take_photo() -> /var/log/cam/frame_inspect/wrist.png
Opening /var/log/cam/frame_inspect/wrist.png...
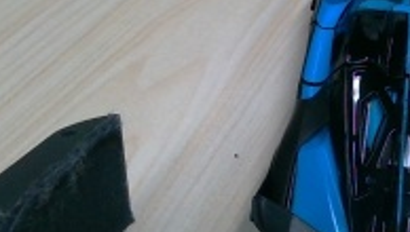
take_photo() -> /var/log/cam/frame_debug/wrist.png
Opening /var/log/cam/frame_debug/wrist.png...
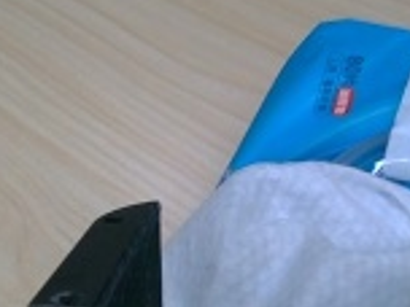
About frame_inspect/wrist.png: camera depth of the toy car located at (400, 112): 0.118 m
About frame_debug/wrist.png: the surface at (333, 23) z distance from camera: 0.213 m
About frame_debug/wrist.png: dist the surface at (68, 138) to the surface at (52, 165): 0.016 m
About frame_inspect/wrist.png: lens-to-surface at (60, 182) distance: 0.074 m
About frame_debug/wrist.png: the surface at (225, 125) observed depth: 0.269 m
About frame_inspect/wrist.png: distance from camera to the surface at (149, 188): 0.155 m
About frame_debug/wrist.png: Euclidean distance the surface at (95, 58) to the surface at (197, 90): 0.057 m
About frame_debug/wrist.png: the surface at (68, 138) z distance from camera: 0.266 m
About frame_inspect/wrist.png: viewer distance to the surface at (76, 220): 0.078 m
